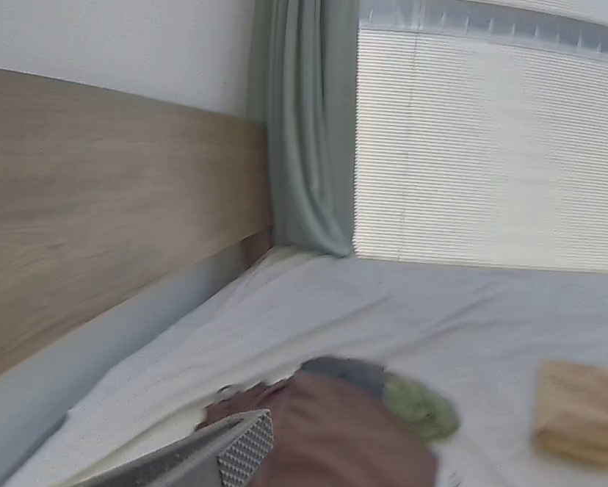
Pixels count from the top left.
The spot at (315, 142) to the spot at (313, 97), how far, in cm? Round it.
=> 16
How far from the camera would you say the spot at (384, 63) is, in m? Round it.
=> 1.40
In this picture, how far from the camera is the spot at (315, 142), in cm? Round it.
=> 137
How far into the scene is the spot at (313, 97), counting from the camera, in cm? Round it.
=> 133
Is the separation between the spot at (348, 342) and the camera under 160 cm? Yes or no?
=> yes
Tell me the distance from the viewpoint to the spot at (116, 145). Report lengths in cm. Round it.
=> 72
